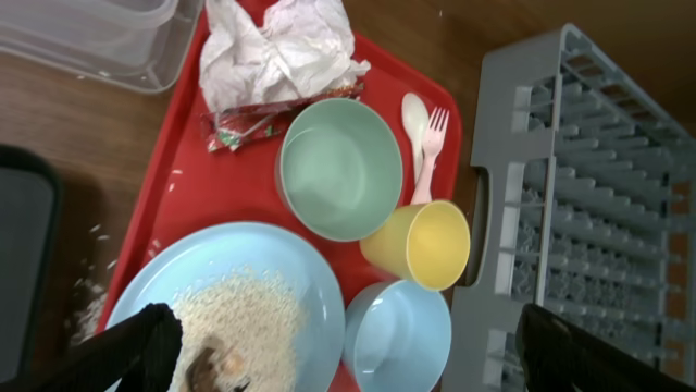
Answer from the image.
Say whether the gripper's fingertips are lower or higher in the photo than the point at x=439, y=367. Higher.
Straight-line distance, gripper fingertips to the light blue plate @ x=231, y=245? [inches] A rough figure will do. 8 in.
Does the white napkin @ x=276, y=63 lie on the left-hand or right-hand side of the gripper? Left.
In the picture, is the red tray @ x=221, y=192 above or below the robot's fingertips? Above.
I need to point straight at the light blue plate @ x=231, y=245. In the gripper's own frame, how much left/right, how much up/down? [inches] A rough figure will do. 4 in to the left, 4 in down.
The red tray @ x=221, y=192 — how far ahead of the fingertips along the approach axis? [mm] 192 mm.
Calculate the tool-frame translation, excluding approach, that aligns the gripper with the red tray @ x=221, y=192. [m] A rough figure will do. 0.10 m to the left, 0.05 m down.
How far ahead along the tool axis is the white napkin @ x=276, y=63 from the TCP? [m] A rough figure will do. 0.23 m.
